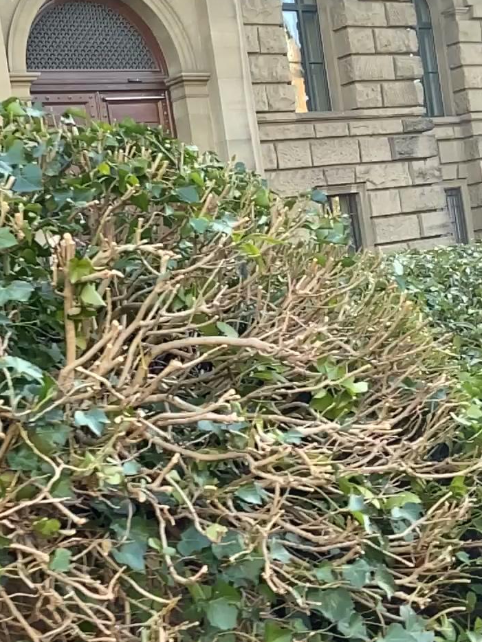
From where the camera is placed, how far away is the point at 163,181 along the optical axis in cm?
250

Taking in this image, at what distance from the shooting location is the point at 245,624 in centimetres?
199

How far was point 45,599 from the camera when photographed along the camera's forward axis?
1808mm

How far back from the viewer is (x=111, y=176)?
2.40 metres

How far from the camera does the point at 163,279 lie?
217cm

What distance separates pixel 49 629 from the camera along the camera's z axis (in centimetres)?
177
